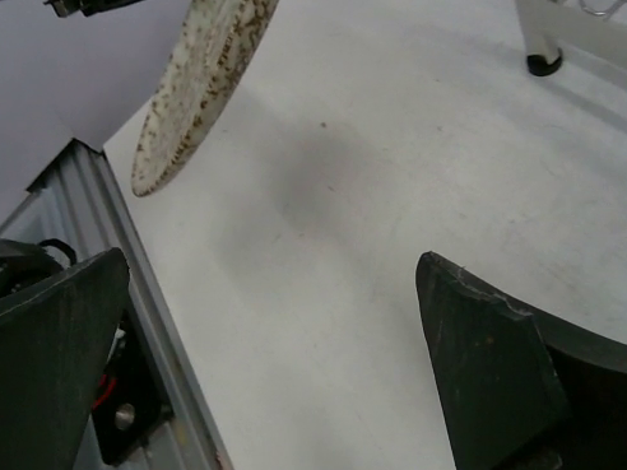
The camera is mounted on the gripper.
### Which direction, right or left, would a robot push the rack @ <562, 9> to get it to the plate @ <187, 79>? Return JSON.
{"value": "left"}

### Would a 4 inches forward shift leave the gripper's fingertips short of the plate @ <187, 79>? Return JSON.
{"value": true}

